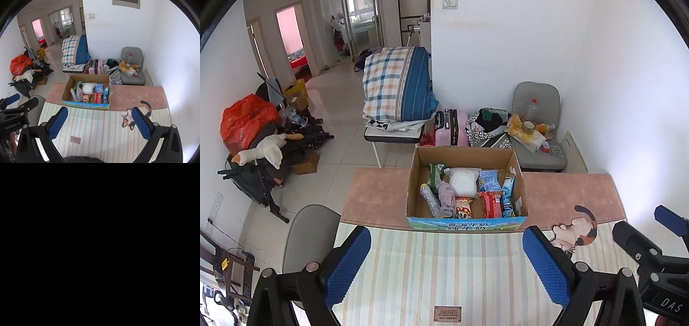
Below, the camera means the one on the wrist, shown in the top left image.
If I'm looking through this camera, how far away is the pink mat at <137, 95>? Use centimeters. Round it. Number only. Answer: 64
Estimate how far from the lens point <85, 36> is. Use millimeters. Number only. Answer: 1226
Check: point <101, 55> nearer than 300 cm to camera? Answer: Yes.
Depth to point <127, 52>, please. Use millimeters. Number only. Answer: 1150
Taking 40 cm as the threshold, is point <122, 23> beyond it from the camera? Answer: Yes.
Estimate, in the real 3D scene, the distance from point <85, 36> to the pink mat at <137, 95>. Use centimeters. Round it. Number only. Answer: 130
